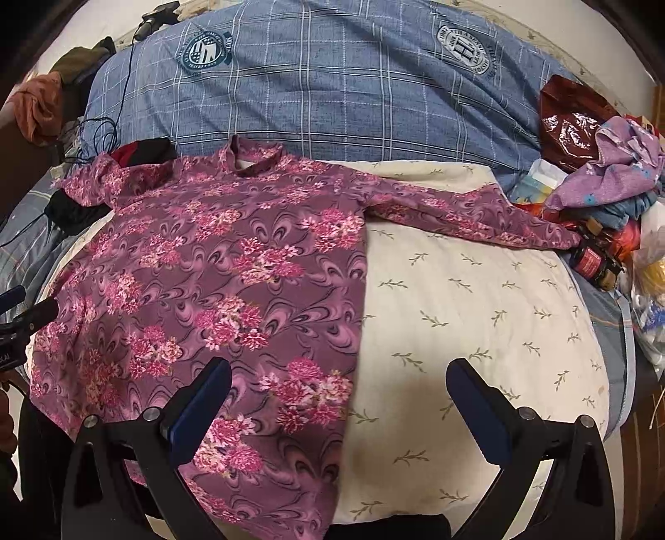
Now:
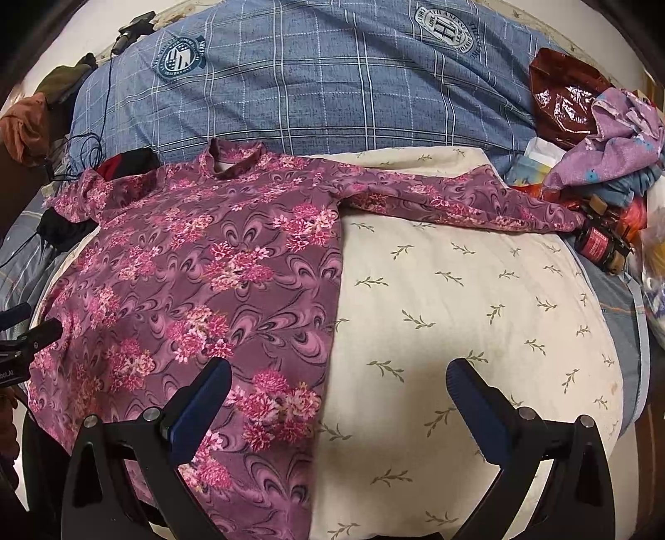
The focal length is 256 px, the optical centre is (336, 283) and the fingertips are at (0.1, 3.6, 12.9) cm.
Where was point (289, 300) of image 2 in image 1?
[321, 296]
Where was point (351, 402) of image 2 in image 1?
[378, 388]
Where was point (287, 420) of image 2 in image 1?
[320, 404]
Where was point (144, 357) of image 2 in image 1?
[169, 344]
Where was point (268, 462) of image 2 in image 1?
[300, 444]
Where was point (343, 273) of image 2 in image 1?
[368, 275]
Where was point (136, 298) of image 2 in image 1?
[160, 286]
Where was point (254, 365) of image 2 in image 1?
[288, 354]
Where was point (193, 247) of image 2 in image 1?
[221, 240]
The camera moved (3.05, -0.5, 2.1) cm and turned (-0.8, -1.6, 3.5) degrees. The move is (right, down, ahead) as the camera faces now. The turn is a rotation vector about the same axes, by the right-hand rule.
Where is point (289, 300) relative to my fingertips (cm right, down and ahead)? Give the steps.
Match in image 1: (321, 296)
Lens distortion: small
Corrected for the turn = (321, 296) rotated by (0.8, 1.6, -3.5) degrees = (329, 293)
Parallax in x = 329 - 289 = 40 px
Pixels from centre = 329 - 336 = -7 px
Depth = (focal length × move right - pixels from centre × move ahead) / parallax = (256 × 3.05 - (-7) × 2.1) / 40 = (780.8 - (-14.7)) / 40 = 795.5 / 40 = 19.9 cm
Right of the camera = (x - centre x) × depth / focal length = (289 - 336) × 19.9 / 256 = -3.7 cm
Down from the camera = (y - centre y) × depth / focal length = (300 - 283) × 19.9 / 256 = 1.3 cm
Offset = (right, down, depth) - fingertips = (-3.7, 1.3, 19.9) - (0.1, 3.6, 12.9) = (-3.8, -2.3, 7.0) cm
Would the fingertips close on that exact spot? no
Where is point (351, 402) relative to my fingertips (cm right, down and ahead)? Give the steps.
Match in image 1: (378, 388)
Lens distortion: small
Corrected for the turn = (378, 388) rotated by (0.8, 1.6, -3.5) degrees = (391, 381)
Parallax in x = 391 - 351 = 40 px
Pixels from centre = 391 - 336 = 55 px
Depth = (focal length × move right - pixels from centre × move ahead) / parallax = (256 × 3.05 - 55 × 2.1) / 40 = (780.8 - 115.5) / 40 = 665.3 / 40 = 16.6 cm
Right of the camera ≈ 1.1 cm
Down from the camera ≈ 8.3 cm
Offset = (right, down, depth) - fingertips = (1.1, 8.3, 16.6) - (0.1, 3.6, 12.9) = (1.0, 4.7, 3.7) cm
Would the fingertips close on that exact spot? no
